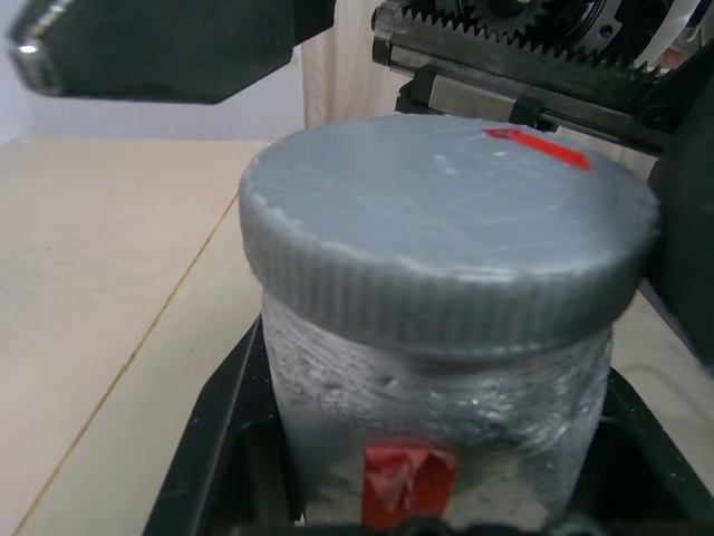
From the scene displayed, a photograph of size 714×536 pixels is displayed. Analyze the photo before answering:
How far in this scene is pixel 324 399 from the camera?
56mm

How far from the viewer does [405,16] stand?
9.9 cm

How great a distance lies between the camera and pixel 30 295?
350mm

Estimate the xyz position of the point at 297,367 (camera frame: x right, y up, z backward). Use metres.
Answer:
(-0.008, -0.013, -0.056)

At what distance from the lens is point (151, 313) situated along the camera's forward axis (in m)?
0.334

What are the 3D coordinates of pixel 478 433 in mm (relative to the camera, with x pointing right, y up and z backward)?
(15, -20, -54)

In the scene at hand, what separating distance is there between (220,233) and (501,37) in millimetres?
378

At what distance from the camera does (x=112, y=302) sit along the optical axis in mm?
345

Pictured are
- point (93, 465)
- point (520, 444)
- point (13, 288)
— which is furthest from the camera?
point (13, 288)

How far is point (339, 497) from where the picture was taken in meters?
0.062

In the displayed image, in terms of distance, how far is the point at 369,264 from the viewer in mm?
50

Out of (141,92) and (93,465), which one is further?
(93,465)

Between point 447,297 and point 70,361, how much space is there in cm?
32.2

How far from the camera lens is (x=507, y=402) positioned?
0.174ft

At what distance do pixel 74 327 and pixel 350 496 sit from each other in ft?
1.086

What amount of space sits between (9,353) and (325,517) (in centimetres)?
33.0

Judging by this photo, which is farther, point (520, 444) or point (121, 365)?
point (121, 365)
